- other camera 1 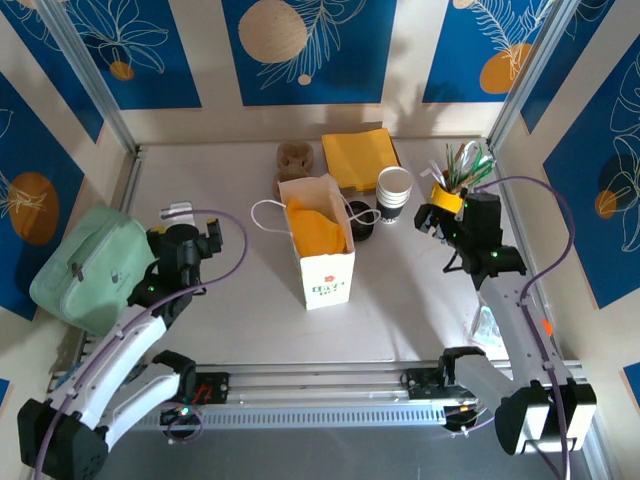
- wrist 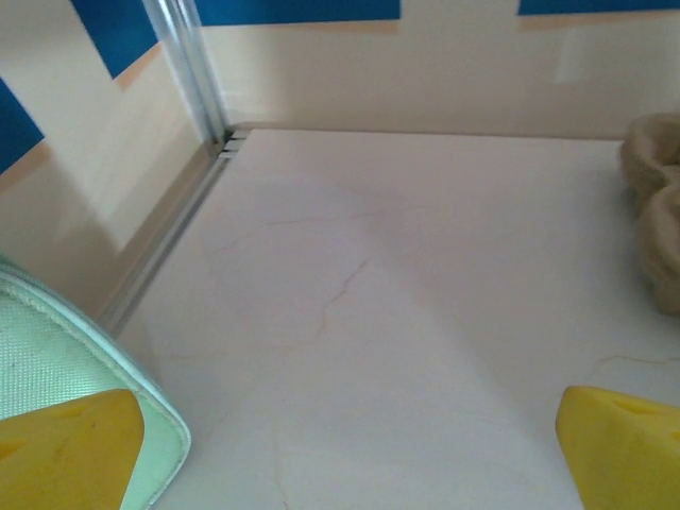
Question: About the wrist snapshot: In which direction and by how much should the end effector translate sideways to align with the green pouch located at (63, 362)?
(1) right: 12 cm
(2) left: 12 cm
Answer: 2

